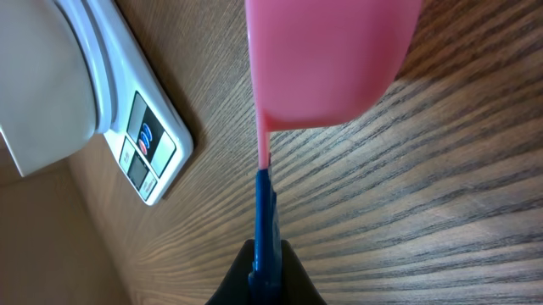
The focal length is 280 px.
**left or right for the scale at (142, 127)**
Measured against the claw, the scale at (142, 127) lies left.

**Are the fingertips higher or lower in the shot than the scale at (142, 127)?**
The fingertips are lower in the shot.

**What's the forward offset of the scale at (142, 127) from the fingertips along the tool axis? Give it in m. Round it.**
Ignoring sideways offset, the scale at (142, 127) is ahead of the fingertips along the approach axis by 0.14 metres.

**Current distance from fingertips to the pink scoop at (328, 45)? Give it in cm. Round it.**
The gap from the gripper tips to the pink scoop at (328, 45) is around 7 centimetres.

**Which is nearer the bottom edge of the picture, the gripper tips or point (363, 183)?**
The gripper tips are nearer the bottom of the picture than point (363, 183).

